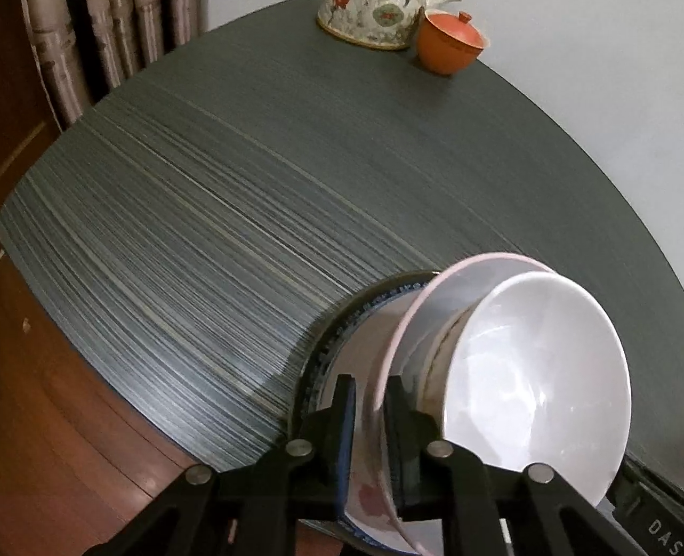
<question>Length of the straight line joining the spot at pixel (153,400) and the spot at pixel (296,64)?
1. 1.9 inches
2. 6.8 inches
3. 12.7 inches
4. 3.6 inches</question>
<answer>3</answer>
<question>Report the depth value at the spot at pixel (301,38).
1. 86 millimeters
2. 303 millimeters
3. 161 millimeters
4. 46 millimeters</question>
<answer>2</answer>
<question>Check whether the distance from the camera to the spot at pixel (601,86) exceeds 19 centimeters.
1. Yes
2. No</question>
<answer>1</answer>
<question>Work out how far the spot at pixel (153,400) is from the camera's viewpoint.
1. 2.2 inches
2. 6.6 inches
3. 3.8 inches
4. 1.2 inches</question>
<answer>2</answer>
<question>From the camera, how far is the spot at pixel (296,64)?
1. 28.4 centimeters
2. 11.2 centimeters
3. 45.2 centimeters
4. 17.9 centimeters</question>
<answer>1</answer>
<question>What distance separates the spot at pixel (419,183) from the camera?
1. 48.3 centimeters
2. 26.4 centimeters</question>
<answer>2</answer>
